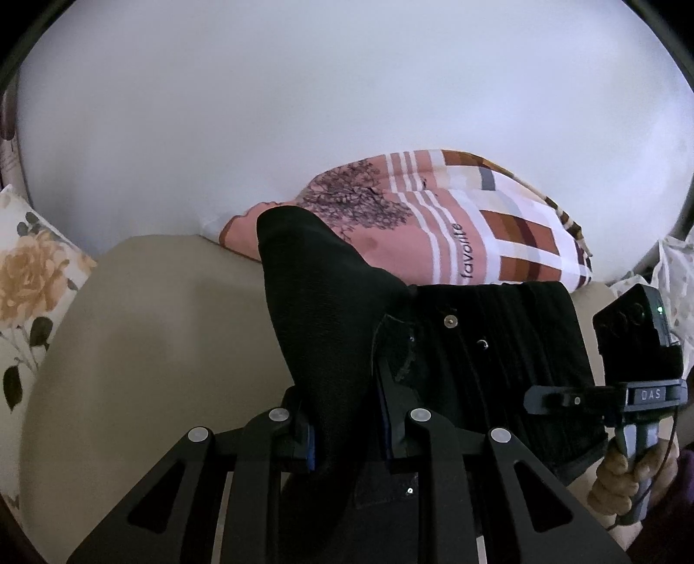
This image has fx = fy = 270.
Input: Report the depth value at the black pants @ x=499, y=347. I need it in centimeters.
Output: 15.2 centimetres
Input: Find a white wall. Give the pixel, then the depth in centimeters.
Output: x=347, y=87, 31.9 centimetres
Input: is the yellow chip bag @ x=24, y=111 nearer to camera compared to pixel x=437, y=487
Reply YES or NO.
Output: This photo doesn't show any yellow chip bag.
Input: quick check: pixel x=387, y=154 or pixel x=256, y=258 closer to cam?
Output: pixel x=256, y=258
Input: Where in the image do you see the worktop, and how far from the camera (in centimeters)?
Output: This photo doesn't show any worktop.
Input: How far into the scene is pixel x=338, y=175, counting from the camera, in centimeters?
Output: 41.5 centimetres
